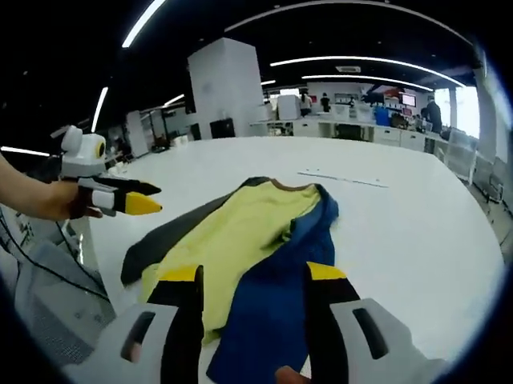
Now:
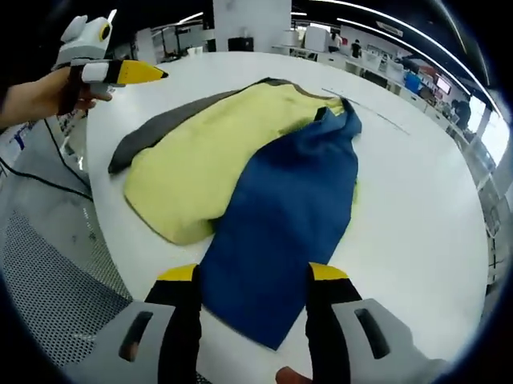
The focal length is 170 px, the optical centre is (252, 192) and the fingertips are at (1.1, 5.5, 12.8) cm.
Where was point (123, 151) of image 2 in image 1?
[132, 263]
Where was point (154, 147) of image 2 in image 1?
[160, 263]
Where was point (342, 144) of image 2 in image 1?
[321, 239]
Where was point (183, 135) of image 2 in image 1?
[183, 253]
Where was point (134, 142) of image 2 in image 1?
[141, 255]
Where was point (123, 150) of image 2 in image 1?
[131, 261]
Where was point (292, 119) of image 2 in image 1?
[274, 224]
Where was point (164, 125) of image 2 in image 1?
[166, 239]
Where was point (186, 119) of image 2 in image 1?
[184, 235]
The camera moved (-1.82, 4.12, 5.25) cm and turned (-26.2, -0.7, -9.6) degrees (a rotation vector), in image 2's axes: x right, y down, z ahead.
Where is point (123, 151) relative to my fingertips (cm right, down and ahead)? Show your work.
Match in image 1: (132, 263)
Lens distortion: too large to triangulate
Depth ~ 20.4 cm
Right of the camera ~ -20.2 cm
Down from the camera ~ -6.4 cm
Offset = (right, down, depth) - fingertips = (-20.2, -6.4, 20.4) - (1.1, 5.5, 12.8) = (-21.3, -11.9, 7.6) cm
Is that point where the fingertips would close? no
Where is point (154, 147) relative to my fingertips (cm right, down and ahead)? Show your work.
Match in image 1: (160, 263)
Lens distortion: too large to triangulate
Depth ~ 20.7 cm
Right of the camera ~ -14.0 cm
Down from the camera ~ -6.4 cm
Offset = (right, down, depth) - fingertips = (-14.0, -6.4, 20.7) - (1.1, 5.5, 12.8) = (-15.1, -11.9, 7.9) cm
Is that point where the fingertips would close? no
